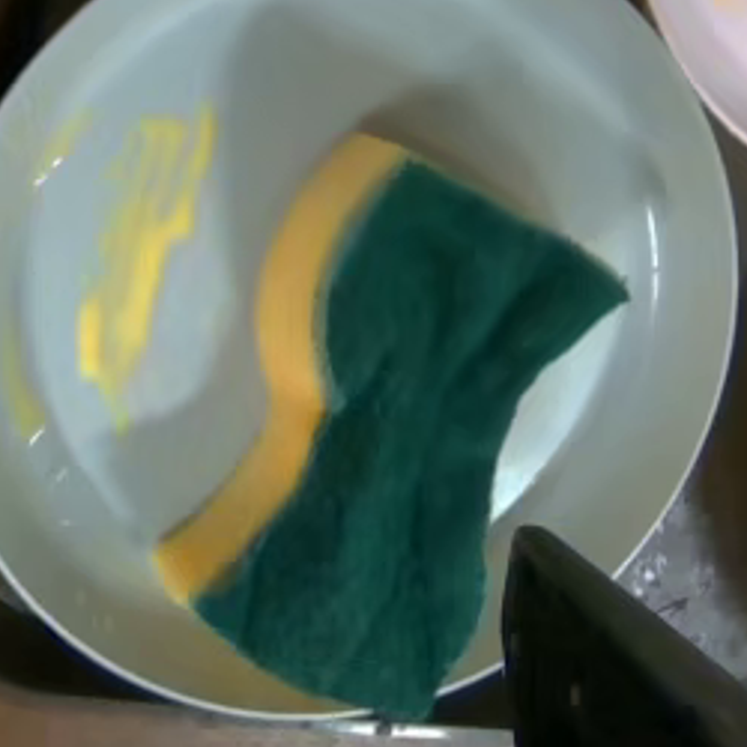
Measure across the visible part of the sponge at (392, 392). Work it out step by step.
Actual size ~ 11.1 cm
Opposite edges: (264, 669), (483, 197)
Apparent size = sqrt((483 - 264)**2 + (669 - 197)**2) = 520 px
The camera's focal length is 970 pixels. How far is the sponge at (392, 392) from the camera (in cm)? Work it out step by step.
Depth = focal length * actual size / apparent size = 970 * 11.1 / 520 = 20.7 cm
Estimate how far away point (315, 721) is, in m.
0.26
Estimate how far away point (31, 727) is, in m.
0.24
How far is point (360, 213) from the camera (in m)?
0.21
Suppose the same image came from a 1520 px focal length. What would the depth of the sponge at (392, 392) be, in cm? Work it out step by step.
Depth = focal length * actual size / apparent size = 1520 * 11.1 / 520 = 32.4 cm
